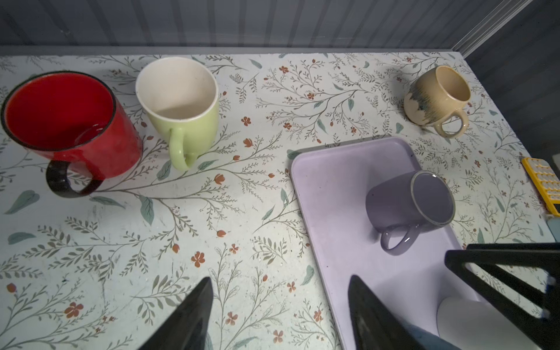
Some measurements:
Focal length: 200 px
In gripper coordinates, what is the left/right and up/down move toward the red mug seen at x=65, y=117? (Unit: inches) 10.0 inches left, 1.6 inches up.
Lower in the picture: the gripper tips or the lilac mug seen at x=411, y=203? The gripper tips.
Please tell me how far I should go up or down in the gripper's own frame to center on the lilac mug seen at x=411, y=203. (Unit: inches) 2.4 inches down.
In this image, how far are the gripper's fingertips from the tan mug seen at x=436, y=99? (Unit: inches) 17.6 inches.
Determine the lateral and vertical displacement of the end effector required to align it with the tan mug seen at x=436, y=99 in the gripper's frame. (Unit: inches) 11.8 inches right, 1.6 inches up.
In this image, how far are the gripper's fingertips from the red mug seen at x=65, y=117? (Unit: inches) 12.3 inches.
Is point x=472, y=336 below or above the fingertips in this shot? Below.
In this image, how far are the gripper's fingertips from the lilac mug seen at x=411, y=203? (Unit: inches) 9.6 inches.
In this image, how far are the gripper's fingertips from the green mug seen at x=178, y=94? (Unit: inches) 10.0 inches.
